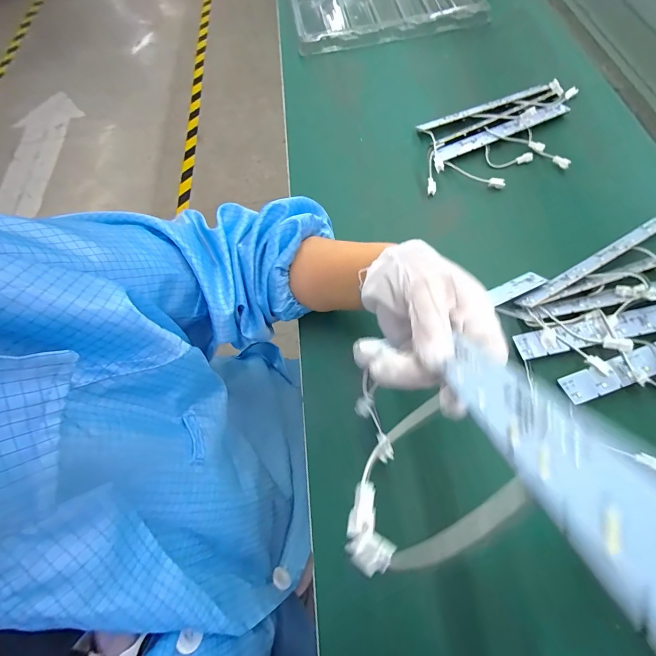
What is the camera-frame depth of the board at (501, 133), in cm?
43.8
